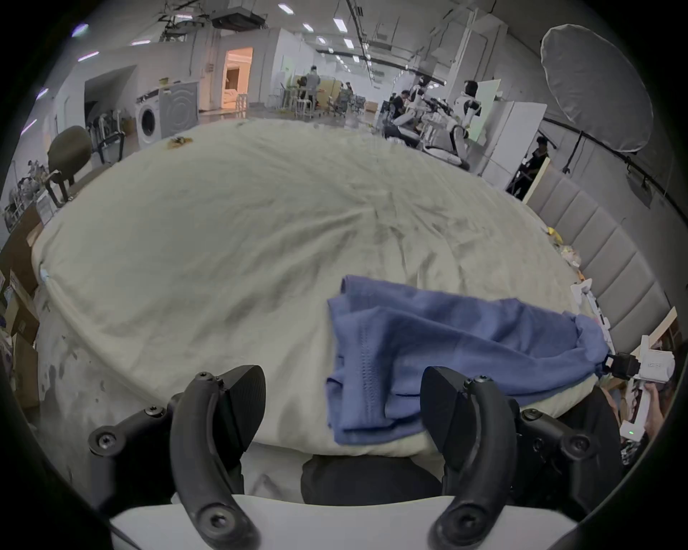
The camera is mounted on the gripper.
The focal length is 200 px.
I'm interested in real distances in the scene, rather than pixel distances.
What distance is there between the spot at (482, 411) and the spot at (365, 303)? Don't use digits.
thirteen centimetres

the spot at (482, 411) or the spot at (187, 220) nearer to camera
the spot at (482, 411)

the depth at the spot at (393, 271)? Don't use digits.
twenty-two centimetres

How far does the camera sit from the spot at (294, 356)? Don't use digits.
fourteen centimetres

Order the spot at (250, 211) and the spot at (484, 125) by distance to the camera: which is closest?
the spot at (250, 211)

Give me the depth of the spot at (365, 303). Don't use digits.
eighteen centimetres

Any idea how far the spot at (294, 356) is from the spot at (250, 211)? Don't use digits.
twenty centimetres

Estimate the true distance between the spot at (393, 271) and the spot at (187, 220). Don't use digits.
twenty-seven centimetres

